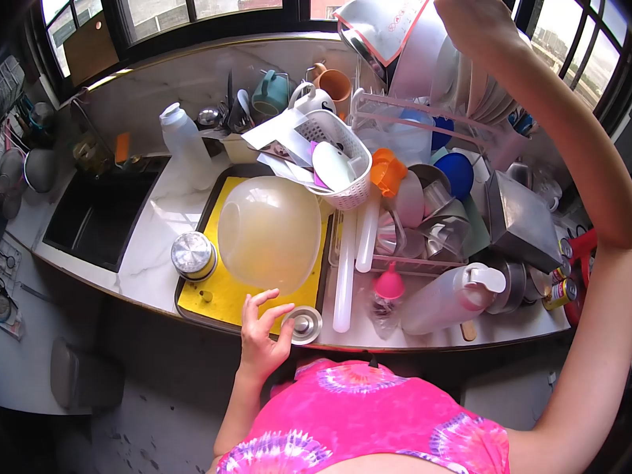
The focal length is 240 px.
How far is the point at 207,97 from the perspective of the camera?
586 millimetres

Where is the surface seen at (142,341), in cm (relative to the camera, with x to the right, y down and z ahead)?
(-89.9, 53.7, 92.3)

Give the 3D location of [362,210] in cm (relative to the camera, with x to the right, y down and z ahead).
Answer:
(9.1, -5.3, 47.1)

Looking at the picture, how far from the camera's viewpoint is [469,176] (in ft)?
1.501

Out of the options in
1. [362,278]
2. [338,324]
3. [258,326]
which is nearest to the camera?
[258,326]

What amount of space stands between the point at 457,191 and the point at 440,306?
0.288 meters

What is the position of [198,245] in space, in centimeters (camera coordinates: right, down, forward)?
(-26.6, 1.9, 50.4)

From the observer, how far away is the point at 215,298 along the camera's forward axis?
1.667 feet

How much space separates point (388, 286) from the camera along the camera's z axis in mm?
461

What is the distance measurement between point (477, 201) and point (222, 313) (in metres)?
0.640

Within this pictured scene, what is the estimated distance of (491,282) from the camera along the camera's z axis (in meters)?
0.253

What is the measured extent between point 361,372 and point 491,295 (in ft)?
0.749

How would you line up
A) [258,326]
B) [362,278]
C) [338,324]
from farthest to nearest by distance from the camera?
1. [362,278]
2. [338,324]
3. [258,326]

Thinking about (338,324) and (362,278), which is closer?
(338,324)

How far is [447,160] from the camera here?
0.523 m

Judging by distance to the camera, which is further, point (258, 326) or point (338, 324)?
point (338, 324)

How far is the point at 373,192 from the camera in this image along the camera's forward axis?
457 millimetres

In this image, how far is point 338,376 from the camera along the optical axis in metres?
0.324

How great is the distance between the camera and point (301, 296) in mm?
513

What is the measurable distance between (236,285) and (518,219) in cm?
62.4

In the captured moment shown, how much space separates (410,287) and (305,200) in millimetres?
340

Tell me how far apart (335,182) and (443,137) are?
38.7 cm
